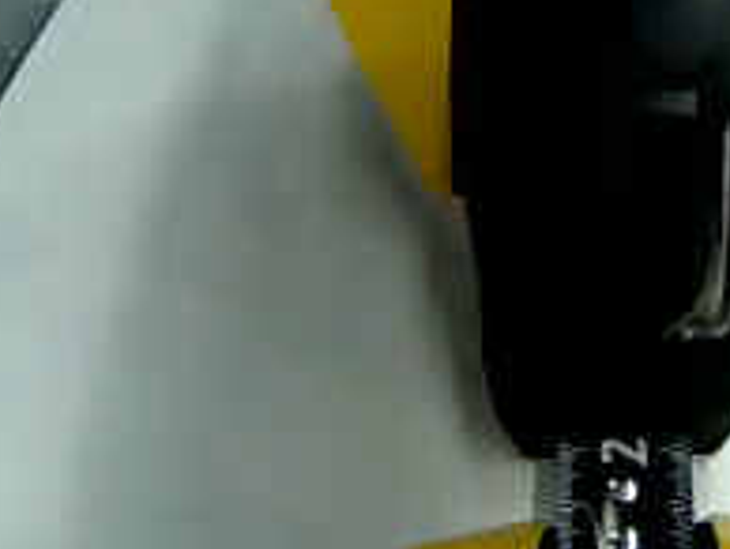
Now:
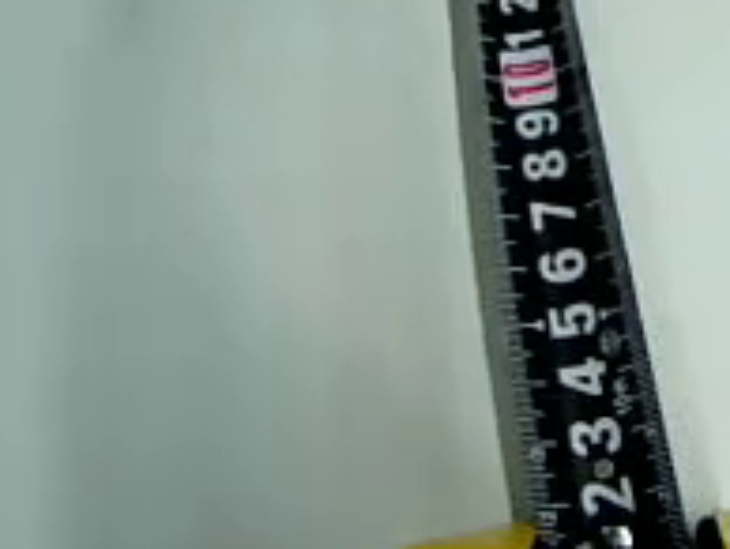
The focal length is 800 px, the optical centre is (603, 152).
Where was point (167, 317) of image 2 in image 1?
out of view
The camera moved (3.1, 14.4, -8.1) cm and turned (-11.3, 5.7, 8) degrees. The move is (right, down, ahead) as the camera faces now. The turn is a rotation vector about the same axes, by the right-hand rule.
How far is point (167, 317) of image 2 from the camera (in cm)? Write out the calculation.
Match in image 1: out of view, so can't triangulate
Depth by eye ≈ 14.5 cm
